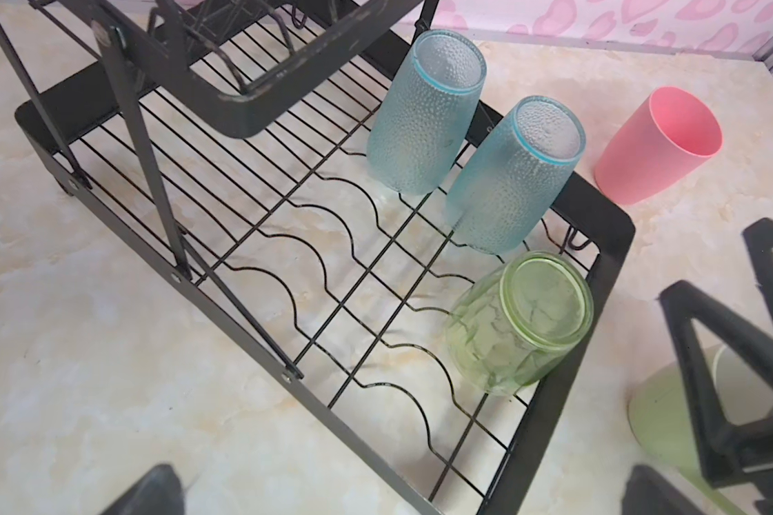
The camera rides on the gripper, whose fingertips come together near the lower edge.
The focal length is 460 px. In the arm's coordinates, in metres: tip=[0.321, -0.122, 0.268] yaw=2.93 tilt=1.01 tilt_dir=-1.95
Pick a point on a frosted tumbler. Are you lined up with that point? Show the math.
Frosted tumbler: pixel (422, 120)
Where the gripper would land, going straight down: (296, 511)
Error right in the image ≈ 0.061 m
Error up in the image ≈ 0.236 m
Image right, in the arm's axes = (cos(yaw), sin(yaw)) = (cos(2.93), sin(2.93)) = (-0.978, 0.210)
Image up, in the arm's axes = (-sin(yaw), cos(yaw)) = (-0.210, -0.978)
Move = error right * image right + error up * image up = 0.061 * (-0.978, 0.210) + 0.236 * (-0.210, -0.978) = (-0.109, -0.218) m
Goal = tip + move = (0.321, -0.122) + (-0.109, -0.218) = (0.212, -0.340) m
Distance to move = sqrt((-0.109)^2 + (-0.218)^2) = 0.244 m
Lined up (within 0.02 m)? 0.244 >= 0.02, so no
